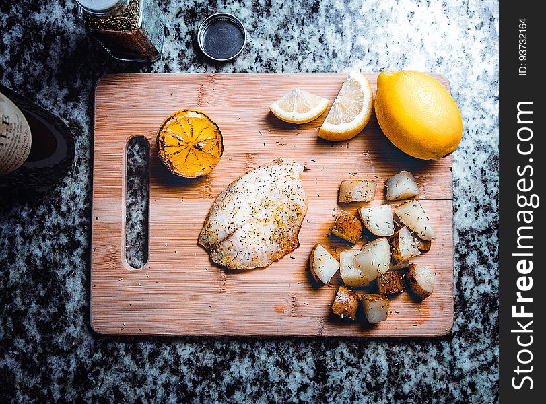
- For this image, is the seasoned fish fillet near column 256, row 217 less than 130 cm away from the camera? Answer in JSON.
- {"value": true}
- How far does the metal jar lid near column 221, row 37 lie from the point of view of this shot? Answer in cm. Answer in JSON.
- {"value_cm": 56.2}
- Depth reading at the whole lemon near column 417, row 114? Answer in cm. Answer in JSON.
- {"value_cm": 49.5}
- Say the depth of the roasted potato cube near column 373, row 258. Answer in cm. Answer in JSON.
- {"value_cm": 53.1}
- what is distance of the charred lemon slice near column 190, row 143 to the camera
Answer in cm. Answer in JSON.
- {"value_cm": 52.2}
- Depth to the lemon wedge near column 349, row 110, please. Answer in cm. Answer in JSON.
- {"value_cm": 53.2}
